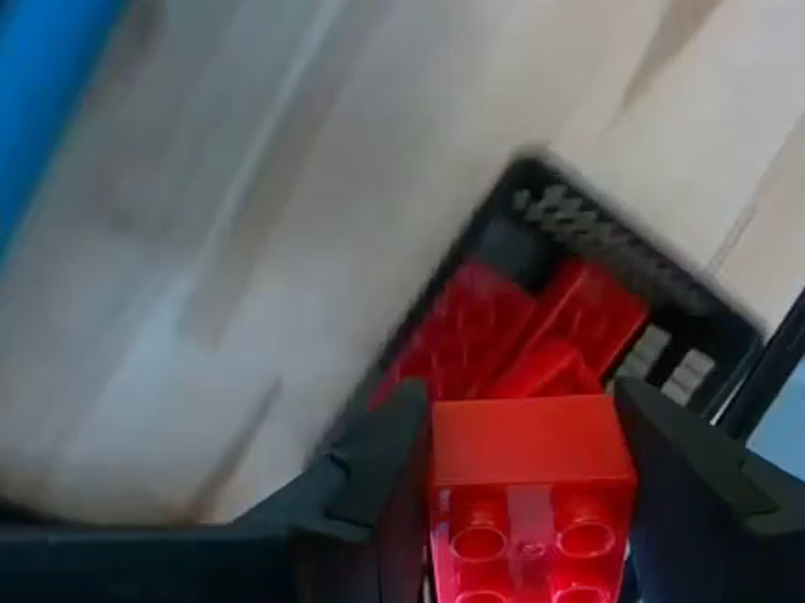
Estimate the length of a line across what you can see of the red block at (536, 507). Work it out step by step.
True size ≈ 3.0 cm
Edges: (428, 512), (632, 504)
Apparent size = sqrt((632 - 428)^2 + (512 - 504)^2) = 204 px
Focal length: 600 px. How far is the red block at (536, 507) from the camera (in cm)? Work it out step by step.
Distance from the camera = focal length * true size / apparent size = 600 * 3.0 / 204 = 8.8 cm
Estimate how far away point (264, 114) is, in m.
0.196
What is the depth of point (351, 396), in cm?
23.1
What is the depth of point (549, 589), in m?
0.095
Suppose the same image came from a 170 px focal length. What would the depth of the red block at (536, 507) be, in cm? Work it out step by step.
Distance from the camera = focal length * true size / apparent size = 170 * 3.0 / 204 = 2.5 cm
